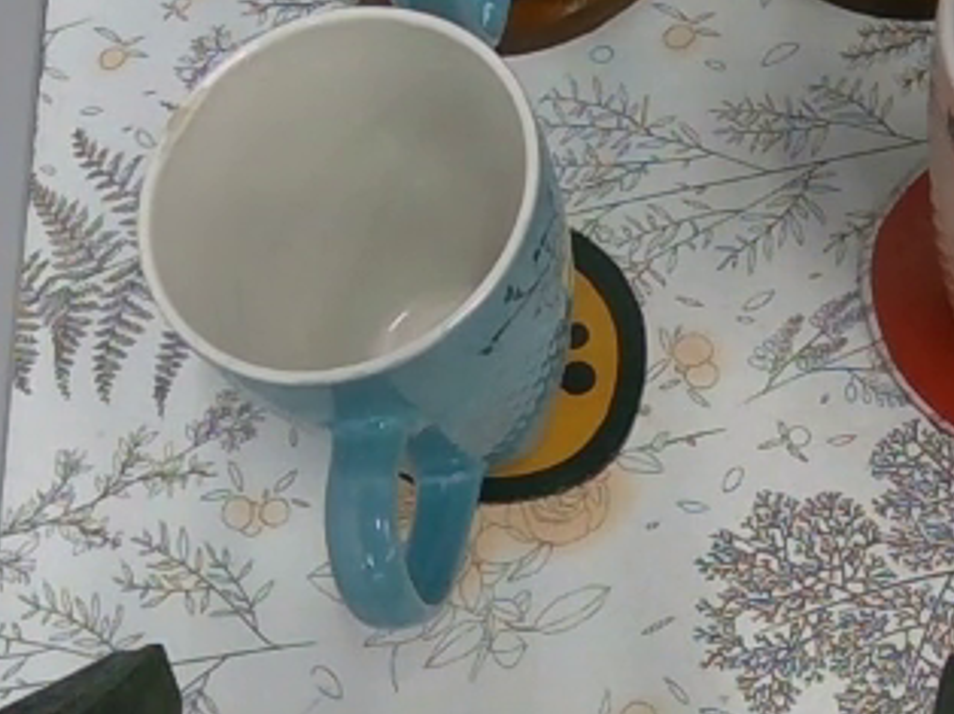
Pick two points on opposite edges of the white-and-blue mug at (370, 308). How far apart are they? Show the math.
Physical size ≈ 6.9 cm
Edge pixels: (247, 387), (558, 190)
Size in pixels = √((558 − 247)² + (387 − 190)²) = 368 px
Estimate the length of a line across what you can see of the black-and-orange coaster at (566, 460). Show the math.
Physical size ≈ 6.5 cm
Edge pixels: (543, 498), (622, 274)
Size in pixels = √((622 − 543)² + (498 − 274)²) = 238 px
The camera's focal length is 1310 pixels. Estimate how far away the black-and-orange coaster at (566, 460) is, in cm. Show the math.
Distance from the camera = focal length × physical size ÷ size in pixels = 1310 × 6.5 ÷ 238 = 35.8 cm
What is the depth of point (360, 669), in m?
0.336
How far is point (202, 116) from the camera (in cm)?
26.5
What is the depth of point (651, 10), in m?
0.377
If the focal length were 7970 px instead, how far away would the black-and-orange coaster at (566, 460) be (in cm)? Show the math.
Distance from the camera = focal length × physical size ÷ size in pixels = 7970 × 6.5 ÷ 238 = 217.7 cm
